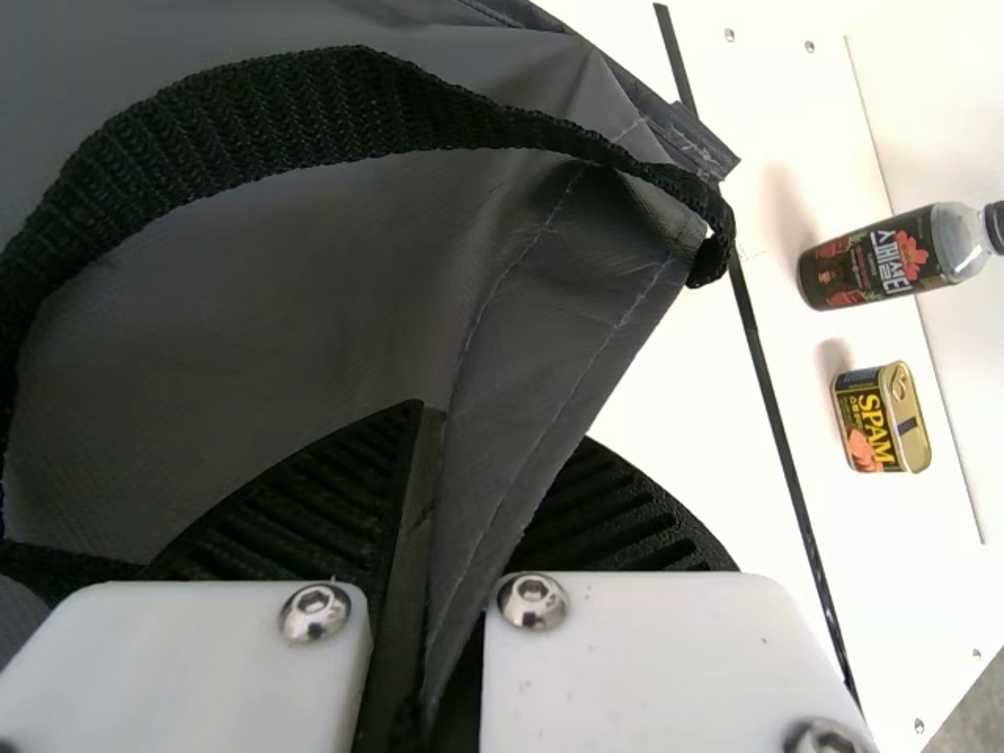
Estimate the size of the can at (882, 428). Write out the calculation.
Physical size ≈ 9.2 cm
Endpoints: (868, 368), (893, 470)
Apparent size = √((893 − 868)² + (470 − 368)²) = 105 px
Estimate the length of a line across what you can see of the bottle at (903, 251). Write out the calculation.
Physical size ≈ 6.2 cm
Endpoints: (895, 217), (914, 293)
Apparent size = √((914 − 895)² + (293 − 217)²) = 78 px
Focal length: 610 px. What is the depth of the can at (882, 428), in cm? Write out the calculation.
Distance from the camera = focal length × physical size ÷ apparent size = 610 × 9.2 ÷ 105 = 53.4 cm
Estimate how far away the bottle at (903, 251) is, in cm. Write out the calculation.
Distance from the camera = focal length × physical size ÷ apparent size = 610 × 6.2 ÷ 78 = 48.5 cm
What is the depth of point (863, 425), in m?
0.537
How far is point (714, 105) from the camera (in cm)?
52.8
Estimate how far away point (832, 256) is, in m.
0.528
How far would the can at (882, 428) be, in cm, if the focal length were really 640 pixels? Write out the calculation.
Distance from the camera = focal length × physical size ÷ apparent size = 640 × 9.2 ÷ 105 = 56.1 cm
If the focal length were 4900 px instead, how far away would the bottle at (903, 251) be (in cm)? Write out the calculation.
Distance from the camera = focal length × physical size ÷ apparent size = 4900 × 6.2 ÷ 78 = 389.5 cm
